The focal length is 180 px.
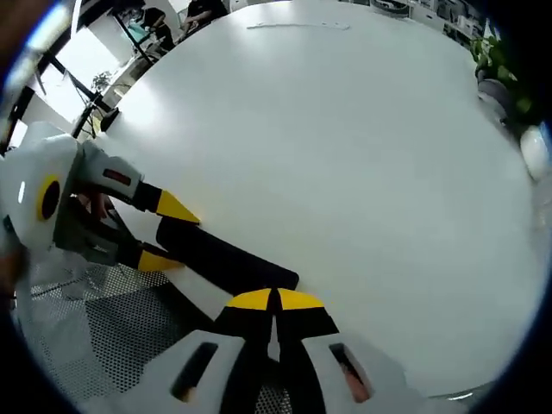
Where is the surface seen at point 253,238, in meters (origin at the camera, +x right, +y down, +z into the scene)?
(-0.018, 0.027, 0.157)

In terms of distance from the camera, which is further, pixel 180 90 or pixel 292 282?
pixel 180 90

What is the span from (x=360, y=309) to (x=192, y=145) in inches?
10.17

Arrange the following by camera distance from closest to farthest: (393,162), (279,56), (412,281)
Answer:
(412,281), (393,162), (279,56)

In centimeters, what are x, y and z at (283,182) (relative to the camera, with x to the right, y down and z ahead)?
(0.8, -2.3, 16.6)

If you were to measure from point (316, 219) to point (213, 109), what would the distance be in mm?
211

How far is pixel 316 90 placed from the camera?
0.192 metres

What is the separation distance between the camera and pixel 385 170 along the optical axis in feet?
0.473

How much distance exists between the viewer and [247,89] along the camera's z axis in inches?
8.74

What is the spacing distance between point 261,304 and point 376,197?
0.409 feet

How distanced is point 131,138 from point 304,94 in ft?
1.184

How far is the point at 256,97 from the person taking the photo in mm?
212

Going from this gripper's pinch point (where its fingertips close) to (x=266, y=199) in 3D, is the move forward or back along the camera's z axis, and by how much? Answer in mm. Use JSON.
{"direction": "forward", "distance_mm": 37}

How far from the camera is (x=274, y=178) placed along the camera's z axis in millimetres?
169

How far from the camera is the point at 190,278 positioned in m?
0.152

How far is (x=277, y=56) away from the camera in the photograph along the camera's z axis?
239 millimetres

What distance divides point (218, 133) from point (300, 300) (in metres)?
0.203

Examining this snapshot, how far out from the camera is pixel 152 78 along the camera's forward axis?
396mm

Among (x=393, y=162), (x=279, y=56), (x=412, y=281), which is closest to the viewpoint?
(x=412, y=281)

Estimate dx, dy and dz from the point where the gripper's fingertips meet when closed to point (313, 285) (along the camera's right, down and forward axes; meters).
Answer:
(0.020, 0.006, 0.005)

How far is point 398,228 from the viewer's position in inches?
5.02

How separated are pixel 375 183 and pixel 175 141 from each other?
260 millimetres

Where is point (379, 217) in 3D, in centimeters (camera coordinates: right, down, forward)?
(8.9, 0.8, 13.5)

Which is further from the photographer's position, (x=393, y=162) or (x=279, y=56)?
(x=279, y=56)

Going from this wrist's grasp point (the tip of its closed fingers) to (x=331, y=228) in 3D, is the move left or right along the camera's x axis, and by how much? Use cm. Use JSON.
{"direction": "right", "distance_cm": 3.6}

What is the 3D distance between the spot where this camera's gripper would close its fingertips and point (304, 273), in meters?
0.017

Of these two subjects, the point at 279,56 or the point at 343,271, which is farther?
the point at 279,56
